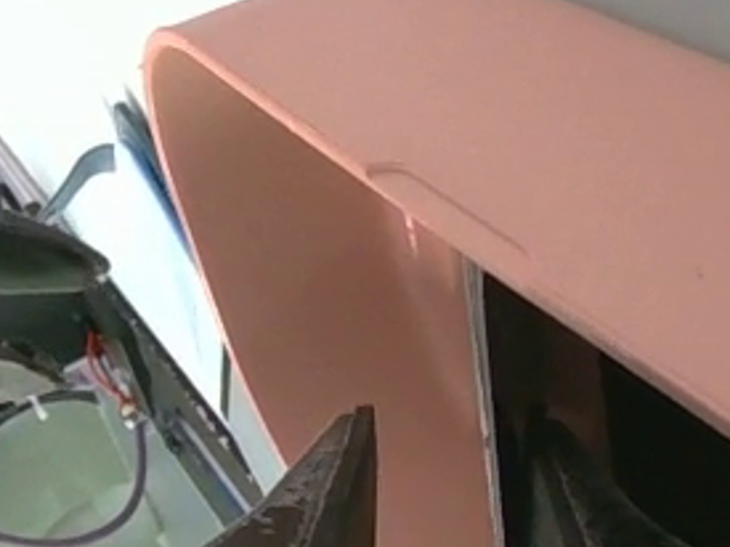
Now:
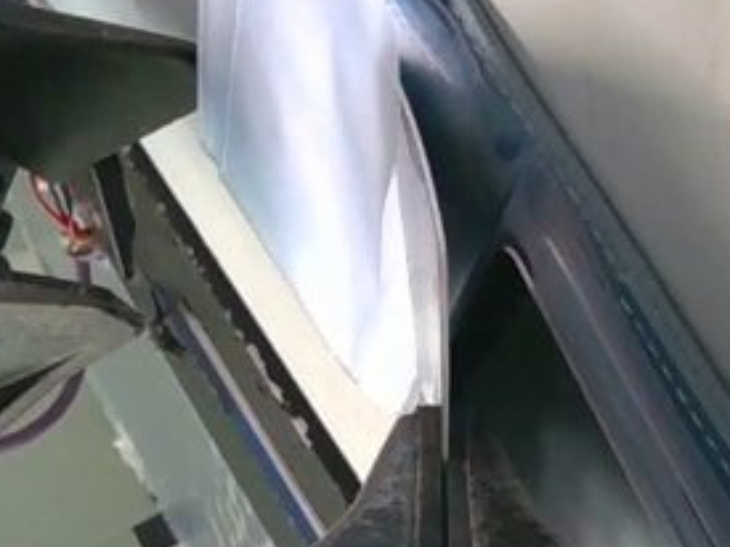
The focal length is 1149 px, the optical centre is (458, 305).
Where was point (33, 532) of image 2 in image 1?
out of view
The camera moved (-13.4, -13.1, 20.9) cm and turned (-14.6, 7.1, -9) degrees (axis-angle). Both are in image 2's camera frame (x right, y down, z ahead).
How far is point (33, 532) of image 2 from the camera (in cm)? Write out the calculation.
Same point in image 1: out of view, so can't triangulate
Depth by eye ≈ 163.6 cm
